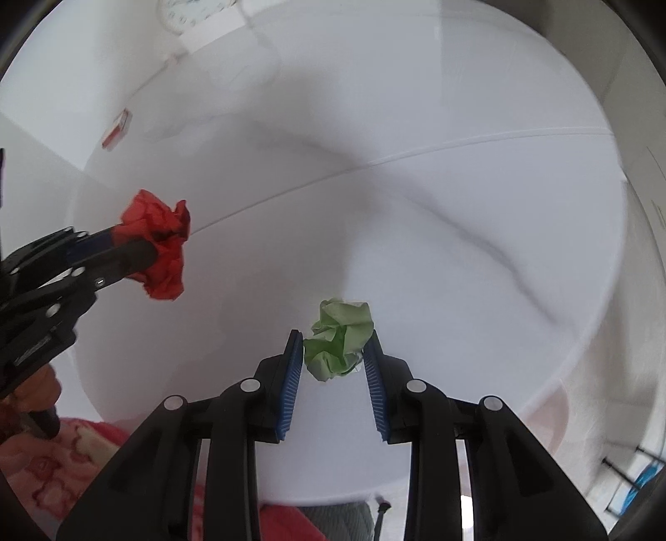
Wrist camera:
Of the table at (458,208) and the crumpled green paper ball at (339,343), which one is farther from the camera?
The table.

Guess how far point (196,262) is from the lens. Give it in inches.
8.2 inches.

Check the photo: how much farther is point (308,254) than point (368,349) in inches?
3.3 inches.

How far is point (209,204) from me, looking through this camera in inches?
8.8 inches.

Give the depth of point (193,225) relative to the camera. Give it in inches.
8.7 inches.

